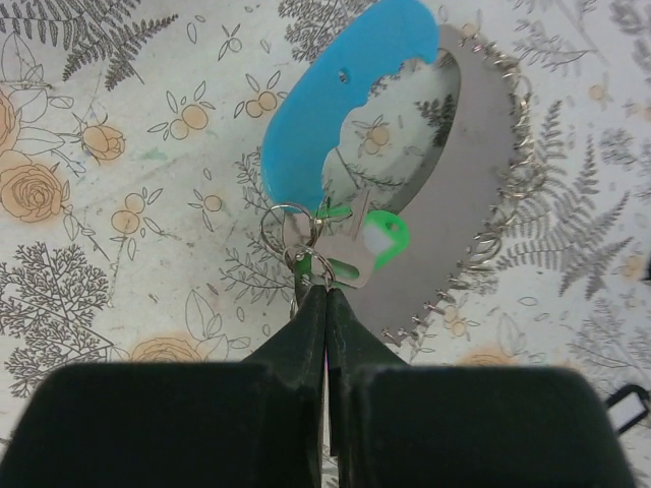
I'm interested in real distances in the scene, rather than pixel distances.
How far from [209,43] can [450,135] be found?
130mm

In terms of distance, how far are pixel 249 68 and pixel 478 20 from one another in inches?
5.11

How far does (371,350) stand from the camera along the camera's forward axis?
0.289 ft

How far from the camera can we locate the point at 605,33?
234mm

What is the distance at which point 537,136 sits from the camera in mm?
227

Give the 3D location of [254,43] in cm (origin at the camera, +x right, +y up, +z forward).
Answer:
(-3.7, 10.2, 19.7)

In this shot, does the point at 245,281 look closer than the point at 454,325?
Yes

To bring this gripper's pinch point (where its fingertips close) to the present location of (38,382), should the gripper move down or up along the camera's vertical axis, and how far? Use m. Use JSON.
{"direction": "down", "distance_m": 0.044}

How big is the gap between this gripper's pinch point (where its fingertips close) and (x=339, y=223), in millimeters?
30

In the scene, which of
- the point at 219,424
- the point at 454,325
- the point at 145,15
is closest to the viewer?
the point at 219,424

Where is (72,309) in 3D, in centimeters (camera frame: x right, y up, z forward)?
(-12.0, -2.9, 18.5)

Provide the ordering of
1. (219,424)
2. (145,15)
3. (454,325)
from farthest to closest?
(454,325)
(145,15)
(219,424)

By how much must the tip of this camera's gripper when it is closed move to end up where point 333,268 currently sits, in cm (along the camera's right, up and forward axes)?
(0.2, 1.1, -0.1)

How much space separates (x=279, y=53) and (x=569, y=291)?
0.211 metres

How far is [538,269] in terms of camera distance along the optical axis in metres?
0.230

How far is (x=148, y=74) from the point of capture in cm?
18.8

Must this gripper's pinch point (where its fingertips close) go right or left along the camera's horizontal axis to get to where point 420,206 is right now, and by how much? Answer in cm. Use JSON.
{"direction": "right", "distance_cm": 4.7}

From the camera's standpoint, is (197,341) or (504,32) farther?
(504,32)

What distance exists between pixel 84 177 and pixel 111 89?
0.043 m

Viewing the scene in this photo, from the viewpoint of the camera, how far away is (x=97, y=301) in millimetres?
186

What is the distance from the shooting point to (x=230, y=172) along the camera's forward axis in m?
0.196

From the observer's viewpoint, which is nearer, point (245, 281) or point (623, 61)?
point (245, 281)

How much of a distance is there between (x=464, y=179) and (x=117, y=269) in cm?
17.8

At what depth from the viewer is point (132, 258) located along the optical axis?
0.620 ft

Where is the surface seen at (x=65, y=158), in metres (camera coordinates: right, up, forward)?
(-0.122, 0.042, 0.182)

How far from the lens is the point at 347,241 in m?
0.151

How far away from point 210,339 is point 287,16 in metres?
0.166
